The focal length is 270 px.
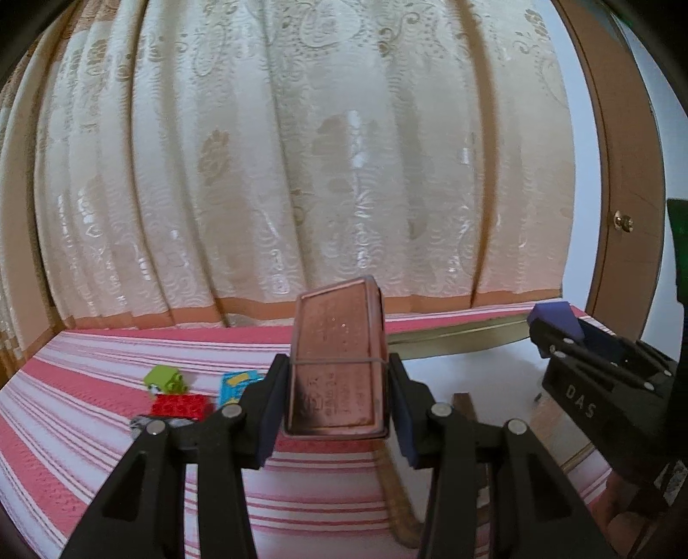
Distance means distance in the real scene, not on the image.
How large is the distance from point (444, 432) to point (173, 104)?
1.609 ft

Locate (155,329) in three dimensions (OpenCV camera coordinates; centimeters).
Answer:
(-32.9, 6.3, 39.1)

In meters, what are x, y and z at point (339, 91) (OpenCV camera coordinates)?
(0.004, -0.265, 0.270)

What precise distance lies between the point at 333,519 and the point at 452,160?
42.6cm

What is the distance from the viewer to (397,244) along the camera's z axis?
1.193 ft

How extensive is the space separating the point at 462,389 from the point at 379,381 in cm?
19.4

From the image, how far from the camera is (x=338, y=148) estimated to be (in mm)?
309

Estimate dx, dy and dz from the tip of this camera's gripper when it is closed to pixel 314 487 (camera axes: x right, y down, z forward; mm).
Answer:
(-16, 111, 29)

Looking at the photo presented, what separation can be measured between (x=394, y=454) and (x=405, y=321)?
24.1cm

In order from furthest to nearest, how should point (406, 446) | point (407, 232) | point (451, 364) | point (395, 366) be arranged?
point (407, 232), point (451, 364), point (395, 366), point (406, 446)

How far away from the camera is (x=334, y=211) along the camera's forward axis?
13.68 inches

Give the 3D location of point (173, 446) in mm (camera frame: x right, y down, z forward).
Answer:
(-51, 48, 61)

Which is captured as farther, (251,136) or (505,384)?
(251,136)

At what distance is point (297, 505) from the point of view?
144 millimetres

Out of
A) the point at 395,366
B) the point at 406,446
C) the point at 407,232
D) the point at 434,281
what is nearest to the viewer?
the point at 406,446

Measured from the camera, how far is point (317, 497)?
15.1 centimetres

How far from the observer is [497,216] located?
0.34 m

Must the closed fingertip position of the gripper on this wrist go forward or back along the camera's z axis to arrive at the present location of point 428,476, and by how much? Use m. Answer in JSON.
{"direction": "forward", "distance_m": 0.025}

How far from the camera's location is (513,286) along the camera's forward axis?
0.41m

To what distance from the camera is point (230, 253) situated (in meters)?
0.37

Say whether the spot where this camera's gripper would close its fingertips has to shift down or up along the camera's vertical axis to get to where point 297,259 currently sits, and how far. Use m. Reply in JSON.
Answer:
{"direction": "up", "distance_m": 0.083}

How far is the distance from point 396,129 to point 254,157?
0.19 m

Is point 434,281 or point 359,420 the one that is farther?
point 434,281

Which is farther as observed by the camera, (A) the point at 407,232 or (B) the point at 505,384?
(A) the point at 407,232

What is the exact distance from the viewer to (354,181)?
0.33 m

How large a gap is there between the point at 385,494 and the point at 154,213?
423mm

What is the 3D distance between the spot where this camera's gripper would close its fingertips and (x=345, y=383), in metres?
0.03
